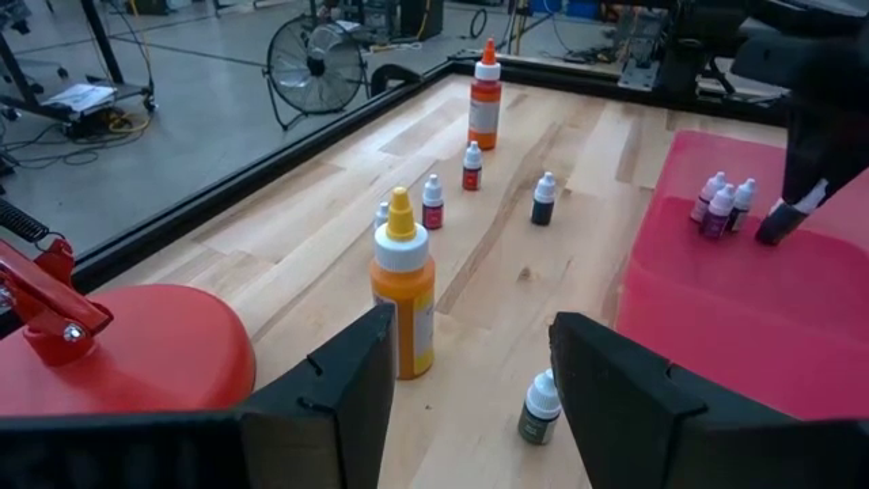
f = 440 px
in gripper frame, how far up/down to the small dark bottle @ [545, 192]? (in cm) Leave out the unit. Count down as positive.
3.1
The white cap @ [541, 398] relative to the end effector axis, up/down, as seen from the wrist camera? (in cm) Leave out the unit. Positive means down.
9.1
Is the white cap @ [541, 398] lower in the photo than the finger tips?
yes
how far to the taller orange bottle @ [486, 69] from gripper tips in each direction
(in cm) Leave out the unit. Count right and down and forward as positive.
4.1, -7.5, 42.0
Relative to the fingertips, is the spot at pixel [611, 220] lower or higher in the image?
higher
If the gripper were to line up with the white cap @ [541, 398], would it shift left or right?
right
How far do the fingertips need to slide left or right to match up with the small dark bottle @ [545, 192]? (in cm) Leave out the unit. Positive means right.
8.4
